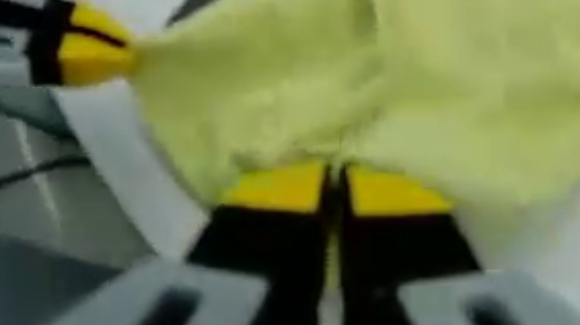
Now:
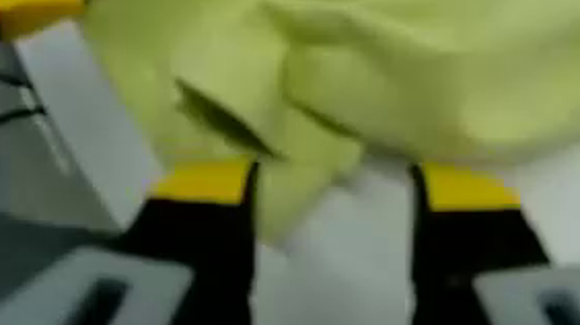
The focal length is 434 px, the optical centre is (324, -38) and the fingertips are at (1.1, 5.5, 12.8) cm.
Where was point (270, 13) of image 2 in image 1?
[311, 103]
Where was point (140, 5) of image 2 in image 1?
[187, 74]
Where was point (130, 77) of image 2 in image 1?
[175, 133]
